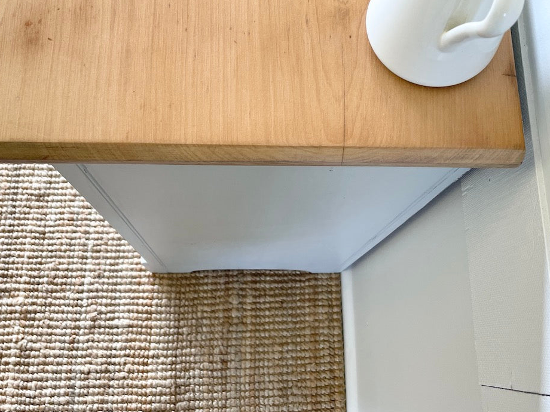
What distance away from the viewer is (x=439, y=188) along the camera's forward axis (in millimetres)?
498

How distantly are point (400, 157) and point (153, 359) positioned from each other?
26.5 inches

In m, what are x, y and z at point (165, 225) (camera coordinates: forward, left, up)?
(0.61, 0.13, -0.02)

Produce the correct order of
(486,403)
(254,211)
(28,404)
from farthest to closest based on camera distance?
1. (28,404)
2. (254,211)
3. (486,403)

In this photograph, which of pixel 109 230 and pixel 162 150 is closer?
pixel 162 150

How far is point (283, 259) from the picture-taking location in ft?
2.69

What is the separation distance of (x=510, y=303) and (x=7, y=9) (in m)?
0.45

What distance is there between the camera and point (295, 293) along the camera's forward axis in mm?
952

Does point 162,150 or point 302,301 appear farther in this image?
point 302,301

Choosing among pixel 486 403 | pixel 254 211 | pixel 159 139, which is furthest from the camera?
pixel 254 211

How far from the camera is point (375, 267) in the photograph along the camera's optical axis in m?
0.75

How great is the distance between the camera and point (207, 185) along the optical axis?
48 cm

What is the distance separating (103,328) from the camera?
911 millimetres

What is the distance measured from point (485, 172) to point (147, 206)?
0.33 metres

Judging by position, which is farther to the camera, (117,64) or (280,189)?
(280,189)

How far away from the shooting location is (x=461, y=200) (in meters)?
0.48

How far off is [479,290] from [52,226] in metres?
0.77

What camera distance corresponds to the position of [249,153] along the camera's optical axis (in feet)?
1.24

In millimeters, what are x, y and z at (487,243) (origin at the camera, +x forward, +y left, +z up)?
(436, -177, -31)

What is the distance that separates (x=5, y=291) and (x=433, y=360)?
741 mm

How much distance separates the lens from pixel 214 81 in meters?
0.38

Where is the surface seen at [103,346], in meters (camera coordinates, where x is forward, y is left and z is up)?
(0.90, 0.30, -0.25)

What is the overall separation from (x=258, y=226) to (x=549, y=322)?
333mm
